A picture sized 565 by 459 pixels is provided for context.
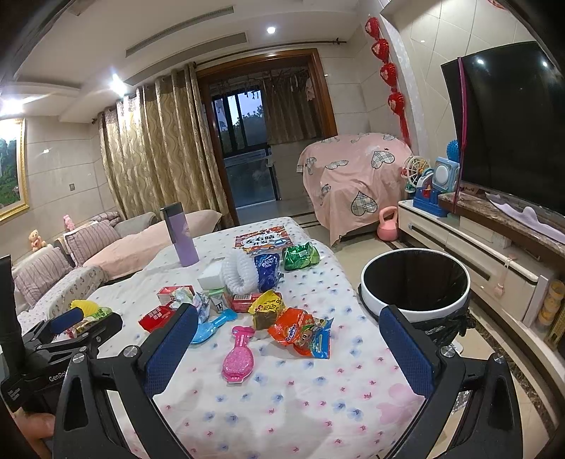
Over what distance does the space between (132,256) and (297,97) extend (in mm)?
3472

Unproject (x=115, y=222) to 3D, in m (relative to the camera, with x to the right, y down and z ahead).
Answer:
(-2.213, -0.254, 2.151)

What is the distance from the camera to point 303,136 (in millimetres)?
3458

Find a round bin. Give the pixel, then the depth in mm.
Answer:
(415, 282), 408 mm

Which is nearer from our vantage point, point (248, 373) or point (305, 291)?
point (248, 373)

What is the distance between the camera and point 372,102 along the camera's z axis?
1.935 metres

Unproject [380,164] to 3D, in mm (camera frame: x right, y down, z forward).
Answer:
(703, -586, 1461)

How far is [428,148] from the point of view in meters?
1.318

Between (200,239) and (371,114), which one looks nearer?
(200,239)

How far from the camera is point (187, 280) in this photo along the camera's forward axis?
53.6 cm

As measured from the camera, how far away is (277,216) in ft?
9.831

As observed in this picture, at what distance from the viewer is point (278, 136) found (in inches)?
136.18

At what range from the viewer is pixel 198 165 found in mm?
2221

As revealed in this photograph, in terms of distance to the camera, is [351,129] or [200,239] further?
[351,129]

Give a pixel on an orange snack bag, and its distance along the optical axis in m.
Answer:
(304, 332), 0.270 m

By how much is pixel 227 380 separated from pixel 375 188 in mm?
1575

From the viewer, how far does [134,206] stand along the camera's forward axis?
2283 mm

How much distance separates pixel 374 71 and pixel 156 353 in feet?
8.486

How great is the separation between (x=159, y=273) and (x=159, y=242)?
1.077 meters
